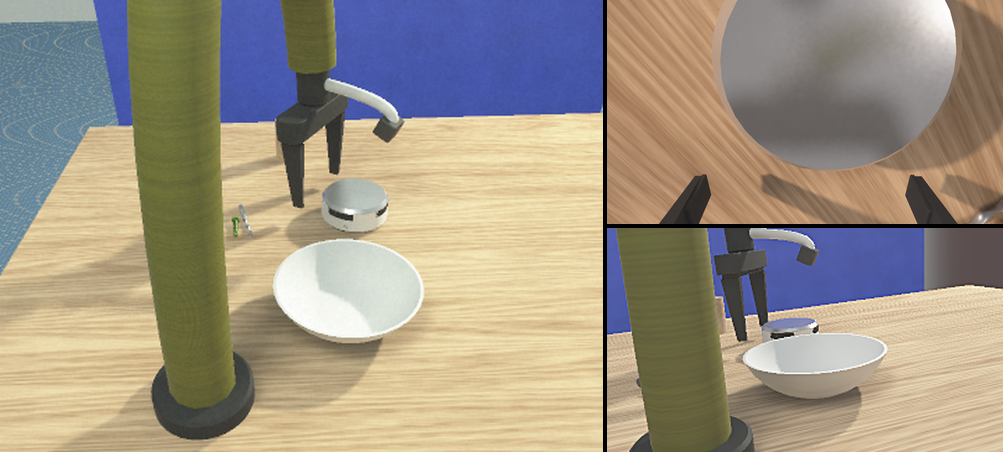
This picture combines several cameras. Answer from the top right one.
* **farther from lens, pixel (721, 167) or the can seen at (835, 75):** pixel (721, 167)
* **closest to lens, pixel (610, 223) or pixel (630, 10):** pixel (630, 10)
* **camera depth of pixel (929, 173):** 14.8 centimetres
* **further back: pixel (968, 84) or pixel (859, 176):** pixel (859, 176)
